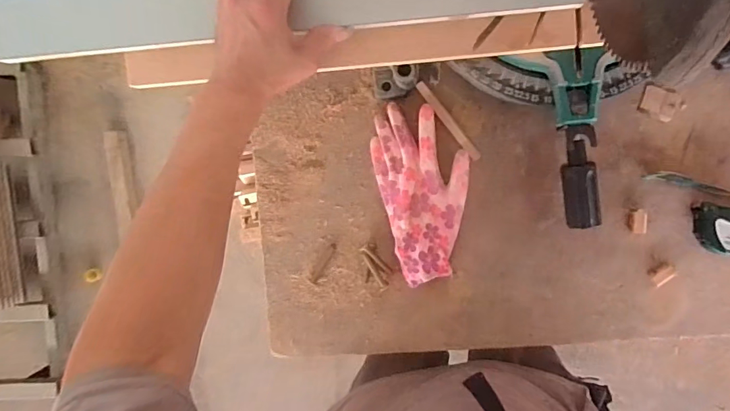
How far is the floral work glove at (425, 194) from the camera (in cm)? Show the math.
Edges: (392, 102), (439, 280)
Physical size: about 22.2 cm
Size in pixels = sqrt((439 - 392)^2 + (280 - 102)^2) = 184 px
Focal length: about 450 px
Distance = focal length * physical size / size in pixels = 450 * 22.2 / 184 = 54.3 cm
